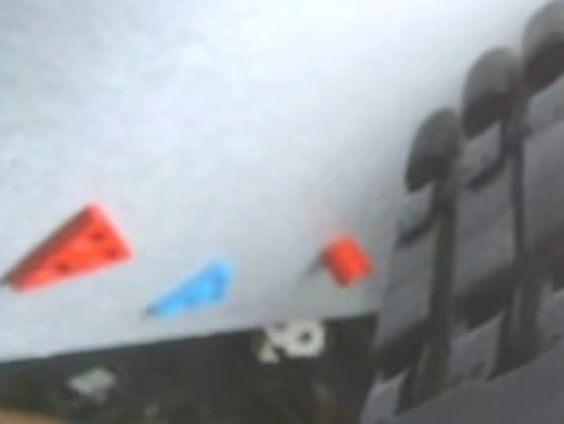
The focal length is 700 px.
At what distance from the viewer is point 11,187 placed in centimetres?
27.7

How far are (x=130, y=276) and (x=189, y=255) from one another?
0.034m

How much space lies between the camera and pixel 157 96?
27.1cm

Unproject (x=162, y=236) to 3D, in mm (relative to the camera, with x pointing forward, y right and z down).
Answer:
(376, -57, 13)

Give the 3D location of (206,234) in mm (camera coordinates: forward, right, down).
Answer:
(403, -39, 13)

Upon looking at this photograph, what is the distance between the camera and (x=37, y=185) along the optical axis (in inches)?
11.17

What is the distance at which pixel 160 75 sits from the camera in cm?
26.2

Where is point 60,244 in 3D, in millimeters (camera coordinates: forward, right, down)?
(318, -87, 14)

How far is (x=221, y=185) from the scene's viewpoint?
0.360 metres

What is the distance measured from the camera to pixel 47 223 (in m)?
0.310

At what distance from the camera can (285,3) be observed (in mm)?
260

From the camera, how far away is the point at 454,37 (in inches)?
13.78

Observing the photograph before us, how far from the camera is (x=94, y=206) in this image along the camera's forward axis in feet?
1.034
